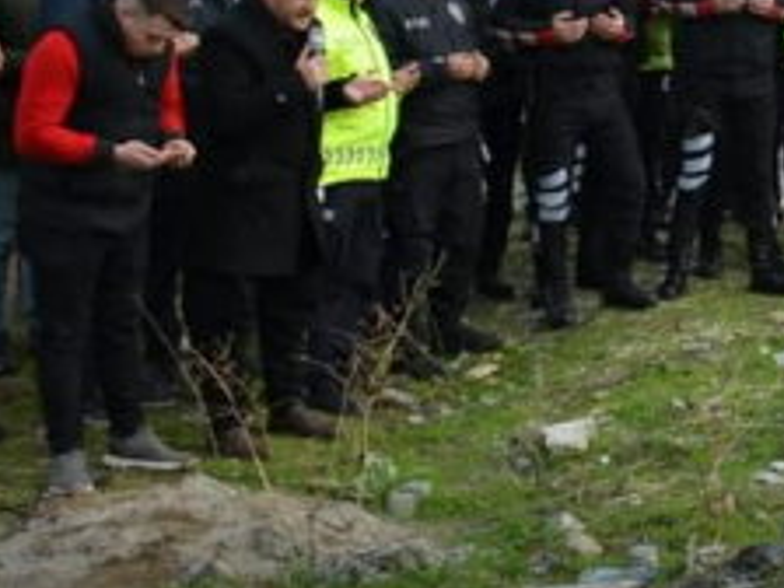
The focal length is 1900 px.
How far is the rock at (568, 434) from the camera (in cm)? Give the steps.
Edges: (541, 437), (597, 425)
Real span ~ 21.0 cm
Apparent span = sqrt((597 - 541)**2 + (437 - 425)**2) = 57 px
Distance from the camera = focal length * real span / apparent span = 1900 * 21.0 / 57 = 700.0 cm
